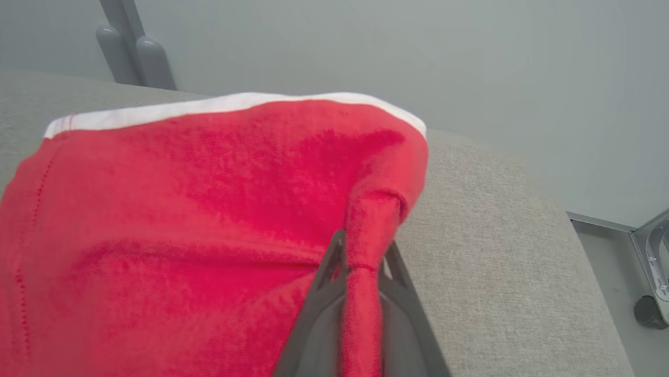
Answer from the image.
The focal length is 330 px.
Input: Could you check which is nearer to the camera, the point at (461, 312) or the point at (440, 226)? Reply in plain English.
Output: Going with the point at (461, 312).
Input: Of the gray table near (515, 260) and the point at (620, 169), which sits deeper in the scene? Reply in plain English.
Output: It would be the point at (620, 169).
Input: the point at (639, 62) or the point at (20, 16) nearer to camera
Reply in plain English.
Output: The point at (639, 62) is closer.
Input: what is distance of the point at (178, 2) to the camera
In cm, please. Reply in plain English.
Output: 44.9 centimetres, roughly.
